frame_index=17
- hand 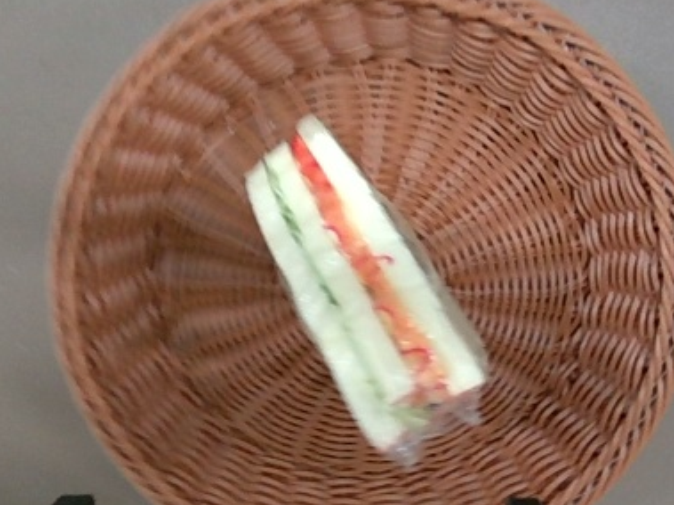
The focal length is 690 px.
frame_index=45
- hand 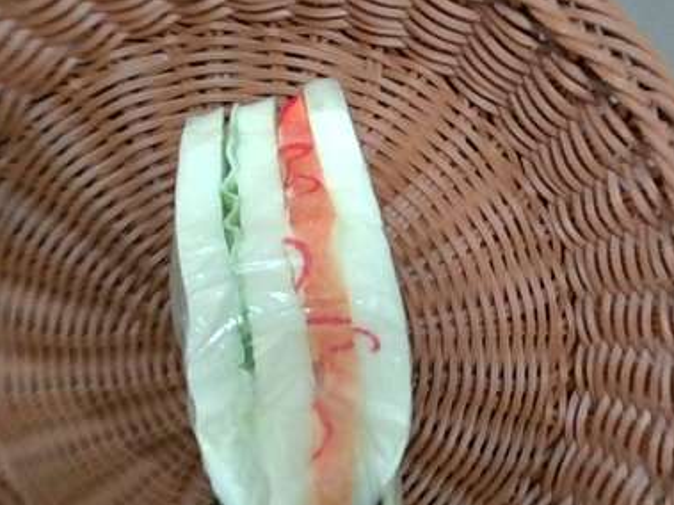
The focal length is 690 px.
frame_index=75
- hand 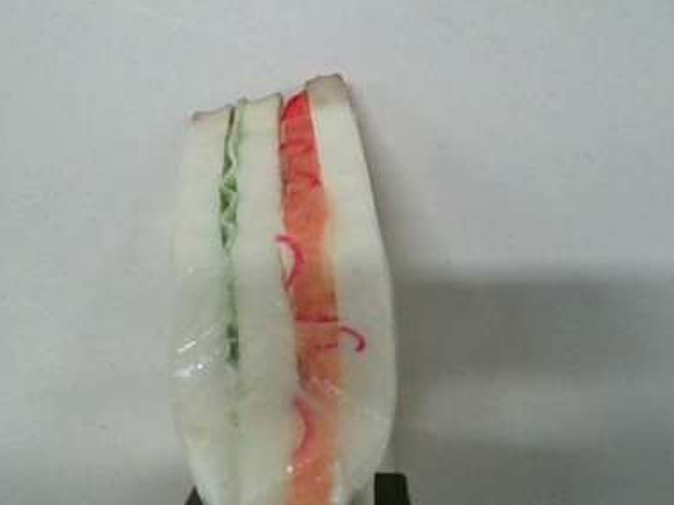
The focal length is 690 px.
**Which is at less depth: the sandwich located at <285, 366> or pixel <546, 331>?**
The sandwich located at <285, 366>

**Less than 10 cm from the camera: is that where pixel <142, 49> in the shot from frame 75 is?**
No

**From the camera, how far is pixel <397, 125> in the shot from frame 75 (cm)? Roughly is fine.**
21 cm

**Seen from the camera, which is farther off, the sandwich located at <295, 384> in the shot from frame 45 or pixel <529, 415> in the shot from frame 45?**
Pixel <529, 415> in the shot from frame 45

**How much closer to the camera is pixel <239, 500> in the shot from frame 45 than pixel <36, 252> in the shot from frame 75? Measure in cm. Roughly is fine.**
8 cm

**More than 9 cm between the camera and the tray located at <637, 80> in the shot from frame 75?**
Yes

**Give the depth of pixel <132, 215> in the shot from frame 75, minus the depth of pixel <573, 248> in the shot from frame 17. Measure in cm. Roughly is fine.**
-13 cm

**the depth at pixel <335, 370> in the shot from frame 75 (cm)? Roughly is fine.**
15 cm

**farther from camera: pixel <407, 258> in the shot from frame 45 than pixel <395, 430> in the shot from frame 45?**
Yes

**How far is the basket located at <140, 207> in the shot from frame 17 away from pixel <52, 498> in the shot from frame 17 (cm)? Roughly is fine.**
19 cm

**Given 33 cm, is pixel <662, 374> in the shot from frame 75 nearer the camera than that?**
Yes

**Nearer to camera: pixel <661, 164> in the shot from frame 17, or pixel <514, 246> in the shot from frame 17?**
Pixel <661, 164> in the shot from frame 17

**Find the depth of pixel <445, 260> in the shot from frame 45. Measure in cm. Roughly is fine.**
24 cm

